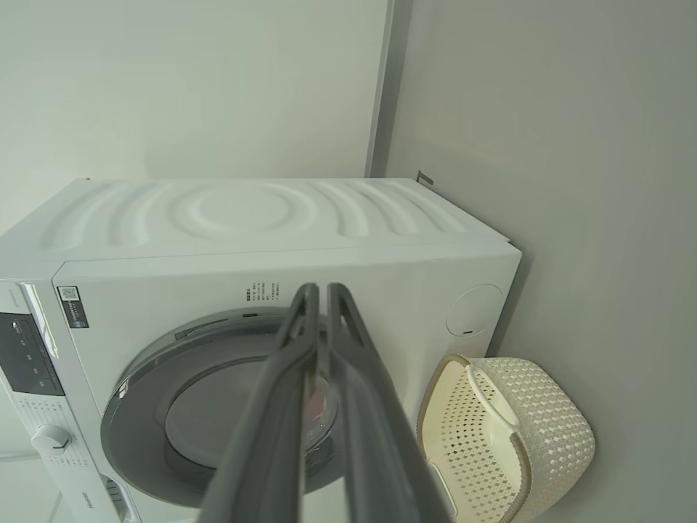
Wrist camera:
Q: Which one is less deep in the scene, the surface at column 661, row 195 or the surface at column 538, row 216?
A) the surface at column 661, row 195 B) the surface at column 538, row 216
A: A
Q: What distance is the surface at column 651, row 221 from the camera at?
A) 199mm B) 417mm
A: B
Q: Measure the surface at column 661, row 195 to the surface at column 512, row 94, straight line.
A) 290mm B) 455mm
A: A
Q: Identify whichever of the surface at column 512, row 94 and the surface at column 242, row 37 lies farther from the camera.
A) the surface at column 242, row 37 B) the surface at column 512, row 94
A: A
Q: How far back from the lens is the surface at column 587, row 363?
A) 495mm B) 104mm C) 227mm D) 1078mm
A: A
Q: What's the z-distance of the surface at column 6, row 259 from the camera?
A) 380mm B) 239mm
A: A
